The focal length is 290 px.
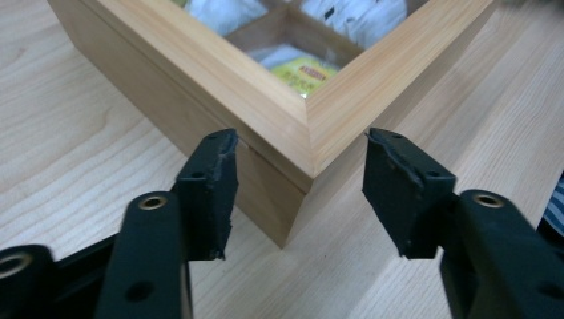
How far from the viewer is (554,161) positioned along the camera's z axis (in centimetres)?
21.4

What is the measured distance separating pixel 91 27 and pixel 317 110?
147 mm

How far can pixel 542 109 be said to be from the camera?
241mm

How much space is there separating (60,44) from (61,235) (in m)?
0.161

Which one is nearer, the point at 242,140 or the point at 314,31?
the point at 242,140

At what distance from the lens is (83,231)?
15.6 centimetres

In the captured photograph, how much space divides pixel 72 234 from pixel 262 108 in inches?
5.15

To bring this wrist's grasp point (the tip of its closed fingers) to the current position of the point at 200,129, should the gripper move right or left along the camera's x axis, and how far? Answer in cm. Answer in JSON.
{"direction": "left", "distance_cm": 4.3}

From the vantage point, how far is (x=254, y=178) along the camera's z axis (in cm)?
12.8

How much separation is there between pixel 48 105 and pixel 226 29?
13.8 cm

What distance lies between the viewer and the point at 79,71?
0.214 m

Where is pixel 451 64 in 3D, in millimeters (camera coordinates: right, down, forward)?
(135, -76, 228)

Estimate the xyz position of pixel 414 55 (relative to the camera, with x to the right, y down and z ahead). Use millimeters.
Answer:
(61, -48, 132)

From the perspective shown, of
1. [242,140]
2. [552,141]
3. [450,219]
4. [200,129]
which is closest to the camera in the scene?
[450,219]

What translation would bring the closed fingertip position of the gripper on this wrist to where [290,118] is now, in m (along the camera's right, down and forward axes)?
(-0.002, -0.010, -0.002)

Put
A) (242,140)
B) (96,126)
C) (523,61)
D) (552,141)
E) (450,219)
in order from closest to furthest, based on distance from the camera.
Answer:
1. (450,219)
2. (242,140)
3. (96,126)
4. (552,141)
5. (523,61)

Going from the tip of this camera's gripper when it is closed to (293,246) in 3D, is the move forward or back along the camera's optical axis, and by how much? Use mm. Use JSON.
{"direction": "forward", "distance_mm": 55}

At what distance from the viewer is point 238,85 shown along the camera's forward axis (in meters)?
0.111

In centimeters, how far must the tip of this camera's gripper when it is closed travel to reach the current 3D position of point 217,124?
3.4

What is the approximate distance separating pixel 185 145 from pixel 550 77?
0.324 meters

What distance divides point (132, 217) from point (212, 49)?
0.258ft

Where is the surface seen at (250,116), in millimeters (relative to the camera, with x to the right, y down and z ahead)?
(-11, -16, 105)

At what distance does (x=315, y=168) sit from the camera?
98 mm

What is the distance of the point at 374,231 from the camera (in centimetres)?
17.2

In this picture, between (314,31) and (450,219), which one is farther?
(314,31)

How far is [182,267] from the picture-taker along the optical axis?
5.6cm

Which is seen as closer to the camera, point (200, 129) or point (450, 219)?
point (450, 219)
